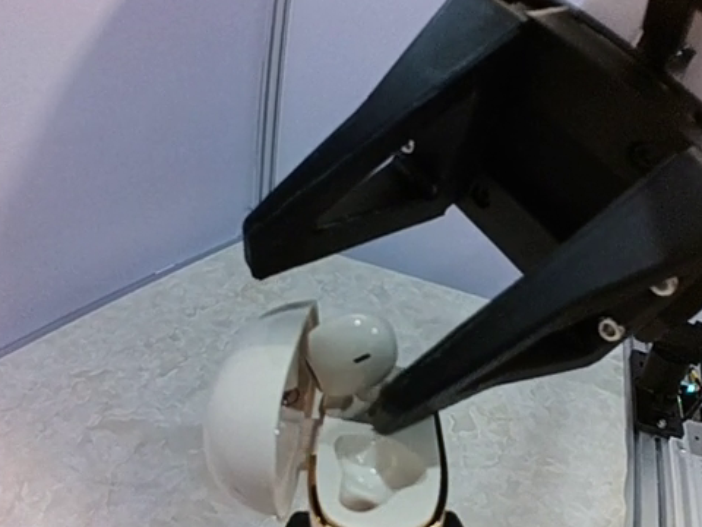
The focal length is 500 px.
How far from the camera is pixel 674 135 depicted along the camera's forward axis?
0.086 metres

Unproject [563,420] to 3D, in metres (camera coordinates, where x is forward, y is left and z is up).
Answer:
(0.525, -0.248, -0.183)

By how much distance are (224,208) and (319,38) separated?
36.9 cm

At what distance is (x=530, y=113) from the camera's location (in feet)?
0.382

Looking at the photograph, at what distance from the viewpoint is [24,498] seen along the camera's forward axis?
1.120ft

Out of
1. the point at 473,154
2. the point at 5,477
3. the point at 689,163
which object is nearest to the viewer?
the point at 689,163

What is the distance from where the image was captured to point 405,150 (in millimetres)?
135

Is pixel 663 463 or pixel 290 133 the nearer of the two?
pixel 663 463

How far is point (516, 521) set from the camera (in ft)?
1.273

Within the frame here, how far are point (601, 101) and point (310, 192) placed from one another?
2.61 inches

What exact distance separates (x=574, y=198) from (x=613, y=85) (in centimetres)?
3.5

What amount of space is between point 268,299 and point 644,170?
0.667 meters

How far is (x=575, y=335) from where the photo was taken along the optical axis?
113 mm

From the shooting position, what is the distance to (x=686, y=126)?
0.087m

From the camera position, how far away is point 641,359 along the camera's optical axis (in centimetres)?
63.9

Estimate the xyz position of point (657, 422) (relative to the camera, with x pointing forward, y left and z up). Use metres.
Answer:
(0.507, -0.372, -0.192)

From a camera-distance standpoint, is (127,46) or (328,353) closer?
(328,353)

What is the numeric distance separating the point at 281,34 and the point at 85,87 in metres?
0.438

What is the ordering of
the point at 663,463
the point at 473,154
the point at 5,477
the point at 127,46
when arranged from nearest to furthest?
the point at 473,154 < the point at 5,477 < the point at 663,463 < the point at 127,46

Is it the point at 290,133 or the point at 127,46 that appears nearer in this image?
the point at 127,46

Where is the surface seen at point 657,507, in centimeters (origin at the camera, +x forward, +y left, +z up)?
(39.7, -31.0, -24.7)

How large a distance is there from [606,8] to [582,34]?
18mm

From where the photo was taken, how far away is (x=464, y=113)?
11.2 cm
